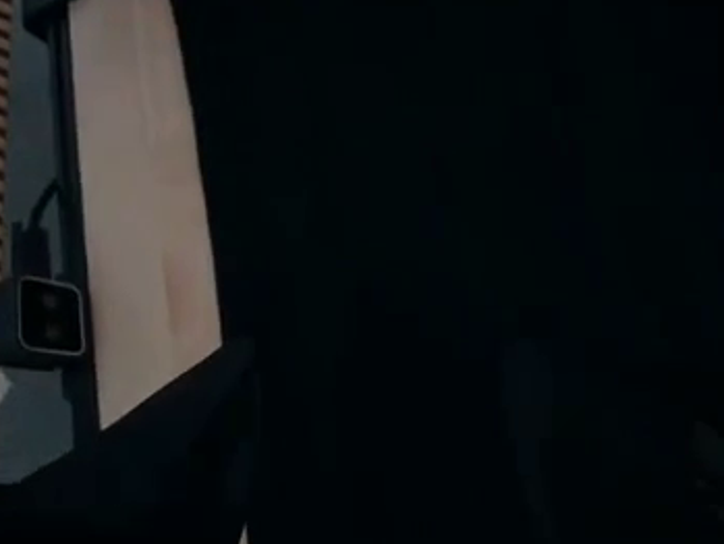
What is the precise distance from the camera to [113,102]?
1.420 ft

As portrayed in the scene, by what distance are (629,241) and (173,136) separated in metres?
0.266

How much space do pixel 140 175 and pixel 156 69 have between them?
72 millimetres

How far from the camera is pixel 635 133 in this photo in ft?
0.999

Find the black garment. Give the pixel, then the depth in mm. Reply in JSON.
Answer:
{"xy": [592, 185], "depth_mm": 306}

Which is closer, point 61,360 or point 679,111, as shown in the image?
point 679,111

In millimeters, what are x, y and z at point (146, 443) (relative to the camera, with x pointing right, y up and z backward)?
(-22, -18, -69)

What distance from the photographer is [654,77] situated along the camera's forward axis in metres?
0.307

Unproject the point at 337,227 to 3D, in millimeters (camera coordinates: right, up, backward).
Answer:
(-13, 23, -343)

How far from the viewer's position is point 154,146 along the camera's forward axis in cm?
41.0

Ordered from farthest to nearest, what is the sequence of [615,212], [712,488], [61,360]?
[61,360], [615,212], [712,488]

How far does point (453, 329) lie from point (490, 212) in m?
0.057

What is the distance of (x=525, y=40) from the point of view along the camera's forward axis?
0.334 meters

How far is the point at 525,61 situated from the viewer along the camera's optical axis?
33.1 centimetres

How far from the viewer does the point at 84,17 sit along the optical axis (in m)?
0.464

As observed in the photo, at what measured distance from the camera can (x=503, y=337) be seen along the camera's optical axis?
30.5 cm

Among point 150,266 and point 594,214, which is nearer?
point 594,214

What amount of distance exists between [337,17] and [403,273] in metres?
0.158
